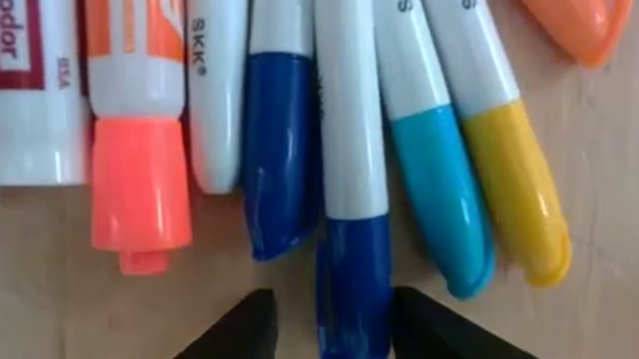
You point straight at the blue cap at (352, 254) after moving 0cm right and 2cm up.
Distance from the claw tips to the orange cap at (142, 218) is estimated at 5cm.
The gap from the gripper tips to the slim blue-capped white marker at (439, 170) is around 4cm.
